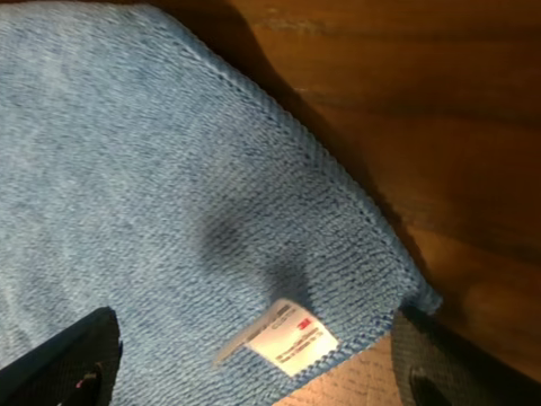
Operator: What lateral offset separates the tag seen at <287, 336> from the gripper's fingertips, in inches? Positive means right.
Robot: 0.5
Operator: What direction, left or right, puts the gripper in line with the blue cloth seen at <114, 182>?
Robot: left
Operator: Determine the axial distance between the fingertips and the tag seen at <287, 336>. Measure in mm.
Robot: 13
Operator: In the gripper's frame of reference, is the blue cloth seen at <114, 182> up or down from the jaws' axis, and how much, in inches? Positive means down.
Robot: -1.0
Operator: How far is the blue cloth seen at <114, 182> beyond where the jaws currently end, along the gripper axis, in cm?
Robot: 4.6
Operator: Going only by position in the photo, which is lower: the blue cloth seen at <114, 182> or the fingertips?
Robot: the fingertips
